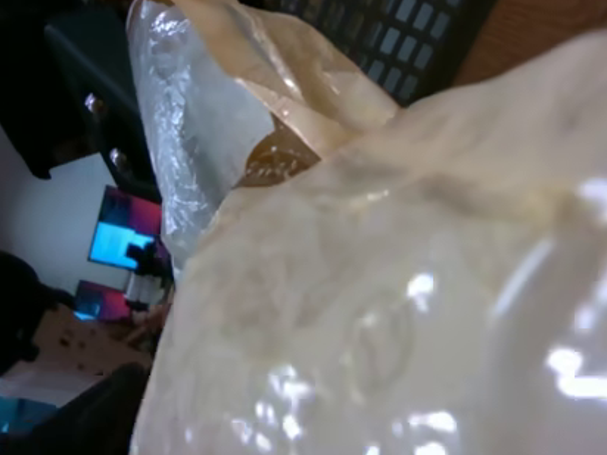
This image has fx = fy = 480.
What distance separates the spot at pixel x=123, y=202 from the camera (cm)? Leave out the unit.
296.7
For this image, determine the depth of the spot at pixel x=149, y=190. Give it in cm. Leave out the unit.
15.6
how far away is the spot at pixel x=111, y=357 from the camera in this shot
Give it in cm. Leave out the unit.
42.7
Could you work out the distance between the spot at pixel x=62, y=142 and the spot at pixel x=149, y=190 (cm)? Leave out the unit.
4.9
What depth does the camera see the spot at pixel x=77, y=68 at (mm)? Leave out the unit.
138
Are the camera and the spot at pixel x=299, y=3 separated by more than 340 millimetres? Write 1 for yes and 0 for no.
1
